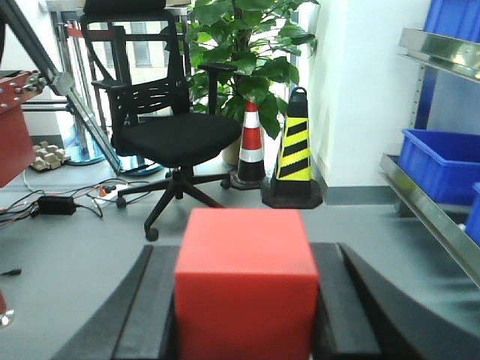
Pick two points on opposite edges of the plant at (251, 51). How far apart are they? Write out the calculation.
Actual span ≈ 67.0 cm
Edges: (190, 27), (297, 70)
Apparent span = √((297 − 190)² + (70 − 27)²) = 115 px
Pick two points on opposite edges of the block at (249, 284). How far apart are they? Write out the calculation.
Actual span ≈ 3.1 cm
Edges: (175, 284), (318, 284)
Apparent span = 318 − 175 = 143 px
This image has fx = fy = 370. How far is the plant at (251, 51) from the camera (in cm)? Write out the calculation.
Distance = focal length × actual span ÷ apparent span = 370 × 67.0 ÷ 115 = 215.6 cm
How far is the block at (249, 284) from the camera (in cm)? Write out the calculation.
Distance = focal length × actual span ÷ apparent span = 370 × 3.1 ÷ 143 = 8.0 cm
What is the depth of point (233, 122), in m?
1.82
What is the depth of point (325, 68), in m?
1.95
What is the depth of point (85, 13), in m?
1.67
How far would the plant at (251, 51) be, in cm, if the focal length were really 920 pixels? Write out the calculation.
Distance = focal length × actual span ÷ apparent span = 920 × 67.0 ÷ 115 = 536.0 cm
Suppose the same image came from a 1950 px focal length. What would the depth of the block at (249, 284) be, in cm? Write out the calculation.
Distance = focal length × actual span ÷ apparent span = 1950 × 3.1 ÷ 143 = 42.3 cm
